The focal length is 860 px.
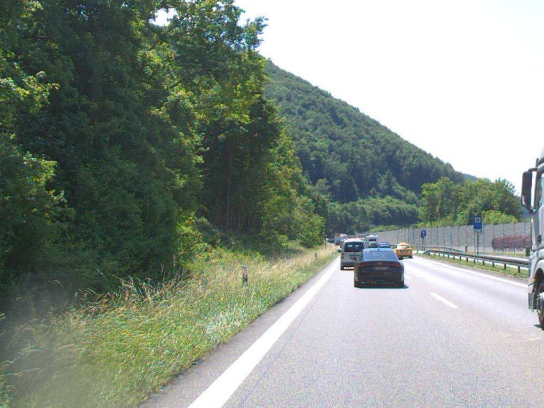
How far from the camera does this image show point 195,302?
1706 cm

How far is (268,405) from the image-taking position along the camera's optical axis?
326 inches

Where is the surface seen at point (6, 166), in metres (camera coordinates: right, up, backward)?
(-4.05, 0.55, -13.80)

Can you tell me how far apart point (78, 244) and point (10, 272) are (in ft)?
12.9

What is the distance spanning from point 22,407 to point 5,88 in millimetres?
7059

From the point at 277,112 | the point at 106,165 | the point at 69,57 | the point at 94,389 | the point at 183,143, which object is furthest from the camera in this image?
the point at 277,112

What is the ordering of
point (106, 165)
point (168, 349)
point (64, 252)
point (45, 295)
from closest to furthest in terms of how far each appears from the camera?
point (168, 349)
point (45, 295)
point (64, 252)
point (106, 165)

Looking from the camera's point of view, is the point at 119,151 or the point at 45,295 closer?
the point at 45,295

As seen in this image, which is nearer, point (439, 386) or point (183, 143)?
point (439, 386)

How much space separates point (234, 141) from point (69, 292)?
59672 mm

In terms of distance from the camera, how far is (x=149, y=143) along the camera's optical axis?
80.3 feet

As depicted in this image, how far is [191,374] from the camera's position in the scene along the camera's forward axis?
411 inches

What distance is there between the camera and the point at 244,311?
17.6m

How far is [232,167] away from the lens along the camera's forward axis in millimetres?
77756

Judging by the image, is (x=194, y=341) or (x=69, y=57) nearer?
(x=194, y=341)

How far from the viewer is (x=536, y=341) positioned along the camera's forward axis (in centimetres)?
1367

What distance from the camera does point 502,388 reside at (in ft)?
30.2

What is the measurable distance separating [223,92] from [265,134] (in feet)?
20.9

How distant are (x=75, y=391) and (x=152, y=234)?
58.0 feet

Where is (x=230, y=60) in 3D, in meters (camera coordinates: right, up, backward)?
(-3.18, 10.57, -67.90)

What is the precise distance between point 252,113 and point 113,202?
54.1m

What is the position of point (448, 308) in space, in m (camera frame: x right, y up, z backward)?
(4.36, -2.47, -20.99)

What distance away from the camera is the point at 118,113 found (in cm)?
2333
